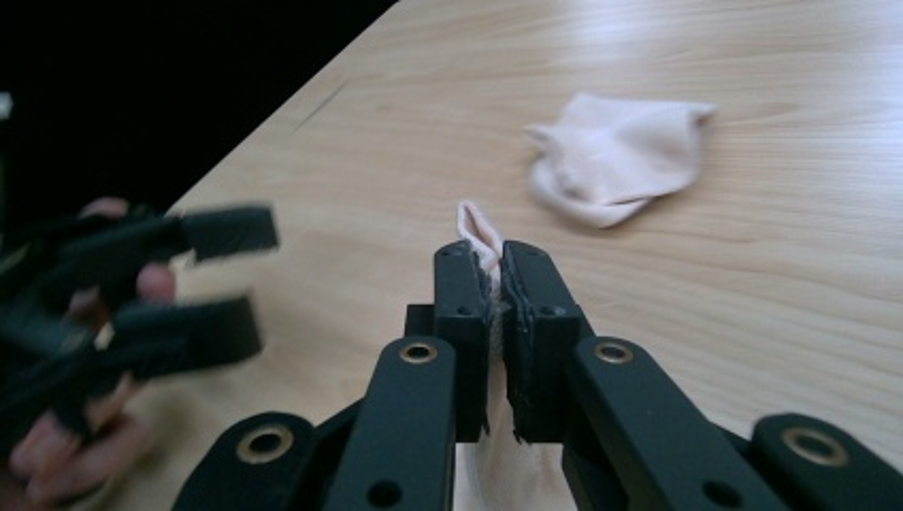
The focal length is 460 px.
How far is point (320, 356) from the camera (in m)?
0.245
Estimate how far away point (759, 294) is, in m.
0.179
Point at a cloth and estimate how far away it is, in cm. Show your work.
Position in the image: (618, 145)
Endpoints: (541, 155), (696, 169)
Span in pixels = √((696 - 541)² + (169 - 155)²) = 156 px
Real span ≈ 7.8 cm
Depth = focal length · real span / span in pixels = 460 · 7.8 / 156 = 23.0 cm
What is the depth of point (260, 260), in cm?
32.6
